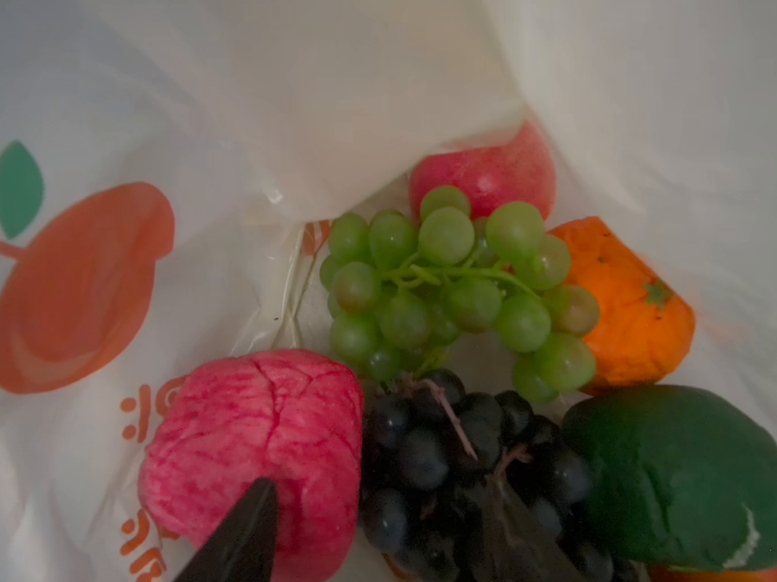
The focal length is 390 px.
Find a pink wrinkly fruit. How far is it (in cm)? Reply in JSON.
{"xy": [256, 441], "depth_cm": 10.0}
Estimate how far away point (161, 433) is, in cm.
11.1
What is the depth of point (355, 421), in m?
0.116
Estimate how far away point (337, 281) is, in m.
0.142
